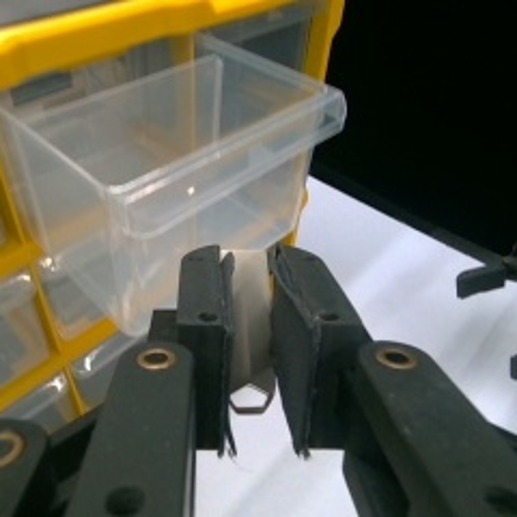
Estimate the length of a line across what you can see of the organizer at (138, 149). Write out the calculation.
Physical size ~ 14.6 cm
Edge pixels: (34, 226), (344, 119)
Size in the image = sqrt((344 - 34)**2 + (226 - 119)**2) = 328 px
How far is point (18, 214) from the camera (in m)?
0.23
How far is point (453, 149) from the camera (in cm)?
121.8
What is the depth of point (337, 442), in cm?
8.2
